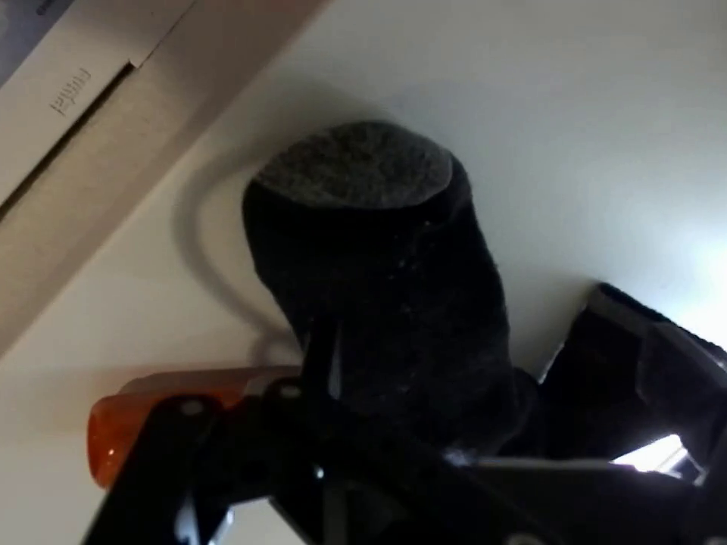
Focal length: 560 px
[INFO] range to point (336, 382): 13.3 cm
[INFO] point (146, 66) or the sock near (400, 303) farther away: Point (146, 66)
[INFO] closer: point (145, 236) or point (555, 289): Point (145, 236)
[INFO] farther from lens, point (378, 361) or point (102, 85): Point (102, 85)
[INFO] direct distance point (336, 382)–the sock near (400, 303): 5.7 cm
[INFO] point (367, 290) observed depth: 17.9 cm
[INFO] distance from point (146, 66) to point (367, 290): 20.6 cm
